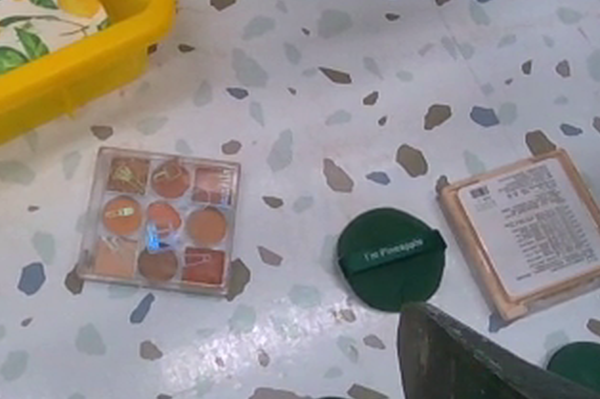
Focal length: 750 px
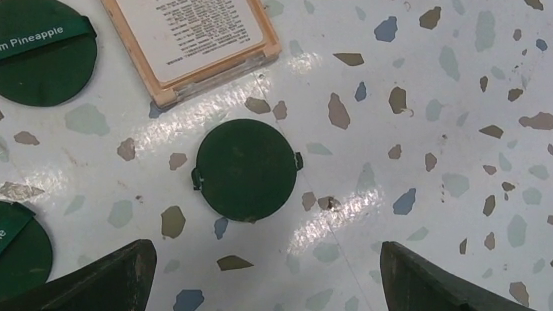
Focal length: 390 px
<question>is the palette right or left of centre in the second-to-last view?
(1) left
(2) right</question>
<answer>1</answer>
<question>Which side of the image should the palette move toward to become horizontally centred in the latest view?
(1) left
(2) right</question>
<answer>2</answer>
